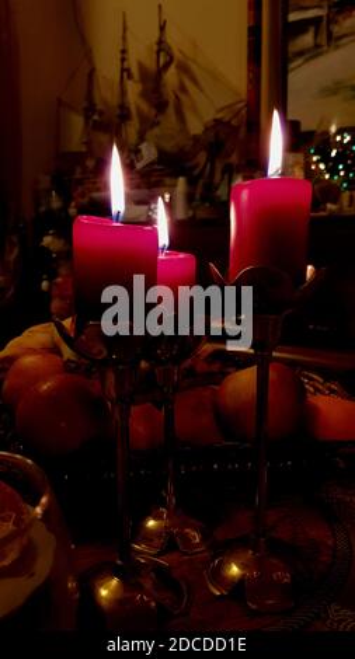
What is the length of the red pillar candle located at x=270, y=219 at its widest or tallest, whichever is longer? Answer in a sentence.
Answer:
In the real world, the longest dimension of the red pillar candle located at x=270, y=219 is about 102 millimeters.
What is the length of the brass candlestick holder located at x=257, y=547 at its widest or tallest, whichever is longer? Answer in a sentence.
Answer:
In the real world, the longest dimension of the brass candlestick holder located at x=257, y=547 is about 227 millimeters.
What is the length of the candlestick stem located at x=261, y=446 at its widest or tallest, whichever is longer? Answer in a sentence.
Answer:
In the real world, the longest dimension of the candlestick stem located at x=261, y=446 is about 138 millimeters.
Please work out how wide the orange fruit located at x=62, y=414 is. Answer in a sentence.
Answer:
The width across the orange fruit located at x=62, y=414 works out to 71 millimeters.
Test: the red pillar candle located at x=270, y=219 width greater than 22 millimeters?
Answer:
yes
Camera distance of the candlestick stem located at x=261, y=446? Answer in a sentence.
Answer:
Relative to the camera, the candlestick stem located at x=261, y=446 sits at a depth of 559 millimeters.
